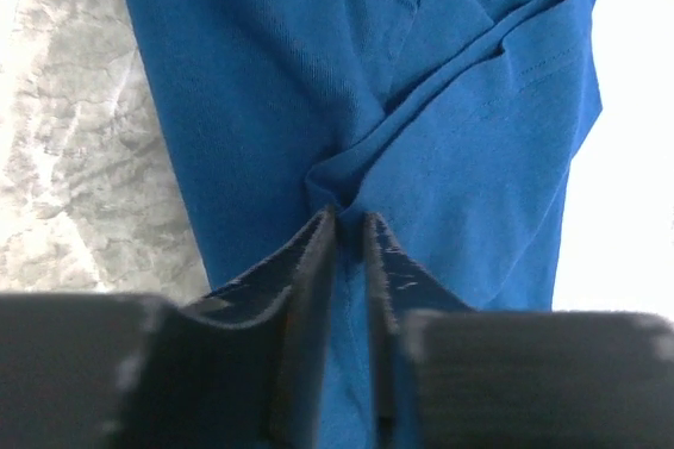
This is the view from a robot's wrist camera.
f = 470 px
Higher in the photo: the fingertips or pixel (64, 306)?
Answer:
the fingertips
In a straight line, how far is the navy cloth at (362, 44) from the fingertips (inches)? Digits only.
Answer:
2.3
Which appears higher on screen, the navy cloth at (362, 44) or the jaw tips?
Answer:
the navy cloth at (362, 44)
